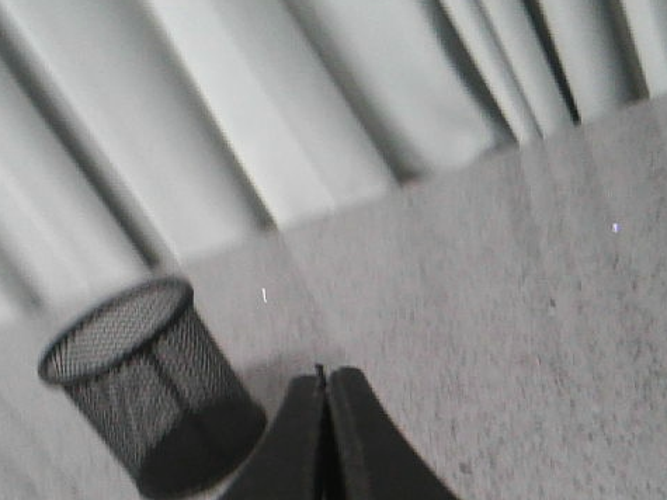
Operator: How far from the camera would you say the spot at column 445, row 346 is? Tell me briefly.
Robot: It's roughly 15.3 inches from the lens.
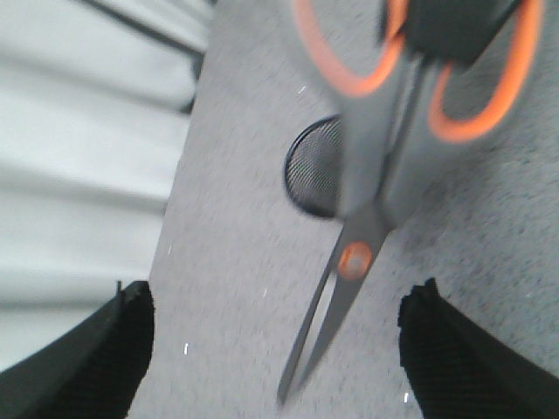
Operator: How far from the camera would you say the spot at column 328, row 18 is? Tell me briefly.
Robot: It's roughly 20.2 inches from the lens.
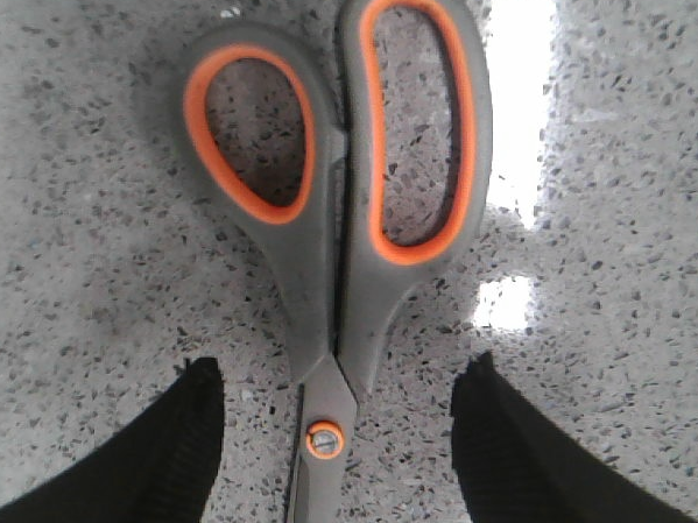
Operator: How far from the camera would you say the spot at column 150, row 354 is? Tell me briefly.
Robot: It's roughly 6.6 inches from the lens.
